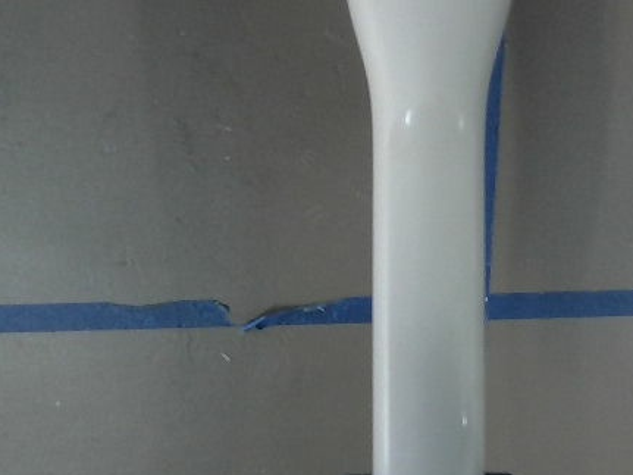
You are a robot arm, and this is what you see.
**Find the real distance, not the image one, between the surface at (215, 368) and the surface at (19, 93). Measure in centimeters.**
Roughly 10.5cm in a straight line.

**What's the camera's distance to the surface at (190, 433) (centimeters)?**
Maybe 24.4cm.

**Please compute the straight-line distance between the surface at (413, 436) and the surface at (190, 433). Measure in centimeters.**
Looks like 12.8cm.

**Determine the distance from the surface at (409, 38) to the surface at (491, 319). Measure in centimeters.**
They're about 12.1cm apart.

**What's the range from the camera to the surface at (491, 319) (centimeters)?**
The surface at (491, 319) sits about 22.8cm away.

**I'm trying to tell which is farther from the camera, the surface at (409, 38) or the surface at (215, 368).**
I'd go with the surface at (215, 368).

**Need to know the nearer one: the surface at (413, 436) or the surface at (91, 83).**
It's the surface at (413, 436).

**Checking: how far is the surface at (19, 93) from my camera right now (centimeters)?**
Somewhere near 21.0cm.

